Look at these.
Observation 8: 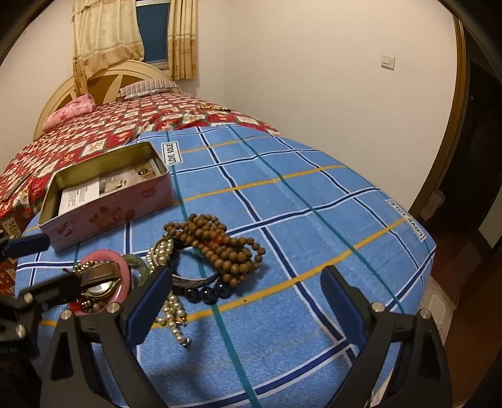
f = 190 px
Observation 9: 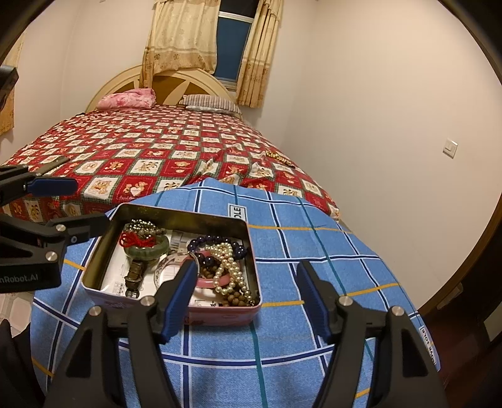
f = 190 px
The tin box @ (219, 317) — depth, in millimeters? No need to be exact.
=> 176 mm from the camera.
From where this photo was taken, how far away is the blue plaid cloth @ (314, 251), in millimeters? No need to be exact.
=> I'd say 321 mm.
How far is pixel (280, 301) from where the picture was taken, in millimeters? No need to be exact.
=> Close to 233 mm.
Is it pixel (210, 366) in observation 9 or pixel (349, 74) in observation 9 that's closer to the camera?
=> Pixel (210, 366) in observation 9 is closest.
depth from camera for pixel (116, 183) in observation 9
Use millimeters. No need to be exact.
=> Estimated at 384 mm.
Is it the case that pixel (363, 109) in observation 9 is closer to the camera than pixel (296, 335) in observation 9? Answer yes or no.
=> No
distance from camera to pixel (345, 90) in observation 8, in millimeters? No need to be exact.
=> Approximately 912 mm.
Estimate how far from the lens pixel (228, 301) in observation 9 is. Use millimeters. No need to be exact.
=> That's 199 mm.
